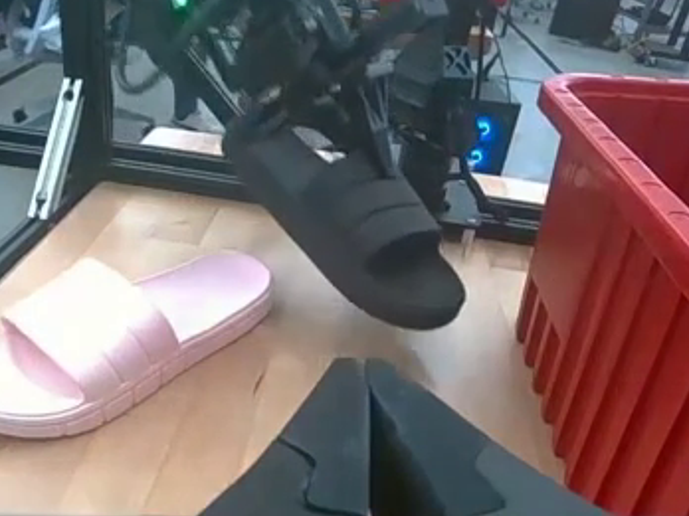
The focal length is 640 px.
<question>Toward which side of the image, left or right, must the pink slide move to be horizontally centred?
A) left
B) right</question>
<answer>B</answer>
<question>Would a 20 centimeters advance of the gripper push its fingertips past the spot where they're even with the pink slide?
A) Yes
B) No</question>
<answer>B</answer>
